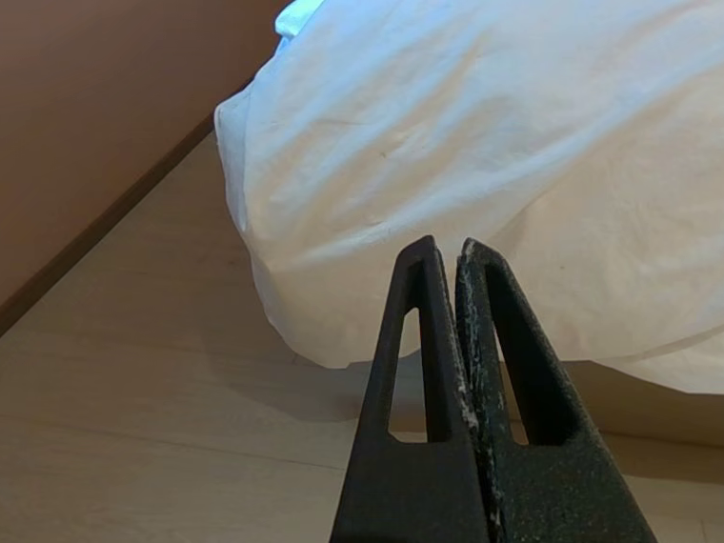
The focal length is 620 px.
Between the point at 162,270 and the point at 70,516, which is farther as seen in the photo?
the point at 162,270

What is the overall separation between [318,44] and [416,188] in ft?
0.648

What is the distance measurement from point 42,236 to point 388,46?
0.928 m

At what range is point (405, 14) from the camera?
64.5cm

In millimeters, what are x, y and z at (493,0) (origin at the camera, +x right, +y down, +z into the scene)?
(136, -278, 623)

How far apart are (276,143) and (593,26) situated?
333 millimetres

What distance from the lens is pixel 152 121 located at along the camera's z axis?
5.293 ft

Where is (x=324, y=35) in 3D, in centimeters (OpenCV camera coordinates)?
(-3.8, -25.2, 66.5)

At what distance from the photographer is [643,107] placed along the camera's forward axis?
1.751 ft

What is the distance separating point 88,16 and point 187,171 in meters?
0.436

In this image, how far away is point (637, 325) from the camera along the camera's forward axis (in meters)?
0.573

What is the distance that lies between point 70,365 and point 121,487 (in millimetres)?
301

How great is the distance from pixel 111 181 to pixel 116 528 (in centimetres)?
86.9

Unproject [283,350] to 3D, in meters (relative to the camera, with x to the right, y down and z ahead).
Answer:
(-0.135, 0.138, 1.102)

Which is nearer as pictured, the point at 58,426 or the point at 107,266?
the point at 58,426

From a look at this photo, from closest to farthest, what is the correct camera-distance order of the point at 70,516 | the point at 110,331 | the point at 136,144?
the point at 70,516
the point at 110,331
the point at 136,144

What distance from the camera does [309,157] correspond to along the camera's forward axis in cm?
63.2

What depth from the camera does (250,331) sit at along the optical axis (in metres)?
1.144

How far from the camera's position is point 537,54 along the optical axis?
1.911ft

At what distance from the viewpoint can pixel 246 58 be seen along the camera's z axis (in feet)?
6.914

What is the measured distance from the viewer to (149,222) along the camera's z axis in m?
1.470

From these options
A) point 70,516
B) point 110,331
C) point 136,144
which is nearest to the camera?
point 70,516

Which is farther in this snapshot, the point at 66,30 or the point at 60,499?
the point at 66,30
